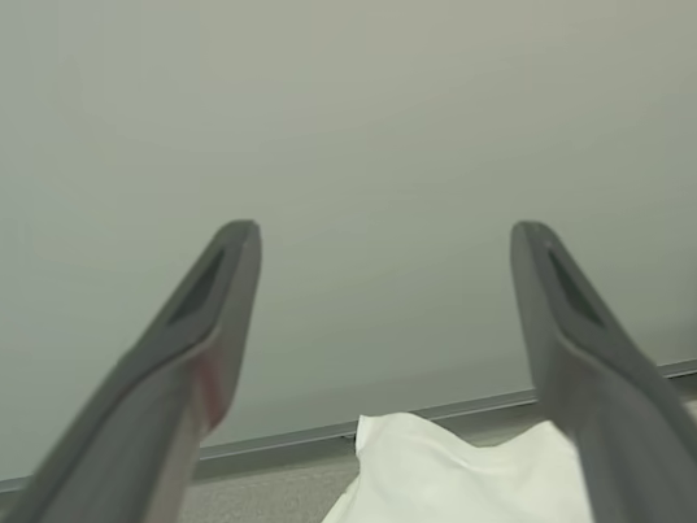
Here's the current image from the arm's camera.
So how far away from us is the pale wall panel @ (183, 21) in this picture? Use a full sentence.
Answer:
From the viewpoint of this photo, the pale wall panel @ (183, 21) is 34.8cm away.
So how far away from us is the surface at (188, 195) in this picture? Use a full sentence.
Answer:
From the viewpoint of this photo, the surface at (188, 195) is 40.9cm away.
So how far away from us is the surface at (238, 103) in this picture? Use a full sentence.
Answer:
From the viewpoint of this photo, the surface at (238, 103) is 37.4cm away.
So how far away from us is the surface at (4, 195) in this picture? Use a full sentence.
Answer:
From the viewpoint of this photo, the surface at (4, 195) is 41.1cm away.
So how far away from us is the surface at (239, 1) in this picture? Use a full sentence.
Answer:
From the viewpoint of this photo, the surface at (239, 1) is 34.1cm away.
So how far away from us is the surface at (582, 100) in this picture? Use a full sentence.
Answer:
From the viewpoint of this photo, the surface at (582, 100) is 37.9cm away.
